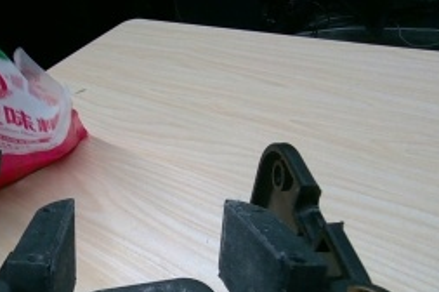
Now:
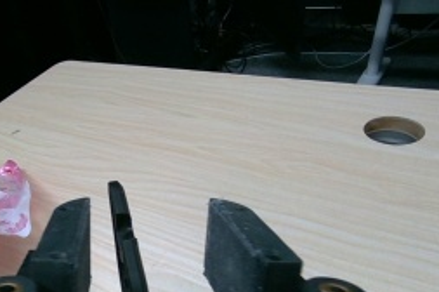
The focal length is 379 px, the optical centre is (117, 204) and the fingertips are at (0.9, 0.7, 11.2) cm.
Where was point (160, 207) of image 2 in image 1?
[246, 184]
